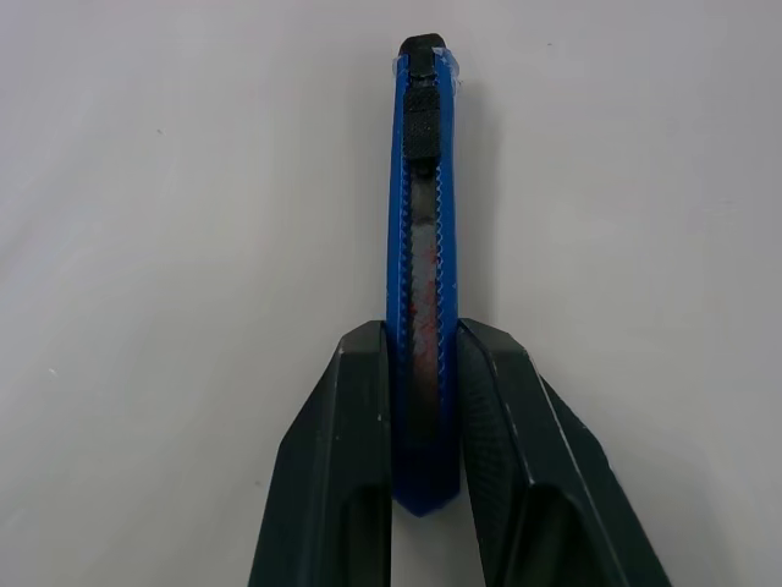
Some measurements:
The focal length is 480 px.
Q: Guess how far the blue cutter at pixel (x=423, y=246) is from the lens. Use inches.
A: 3.8 in
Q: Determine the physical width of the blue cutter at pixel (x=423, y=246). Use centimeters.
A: 1.3 cm
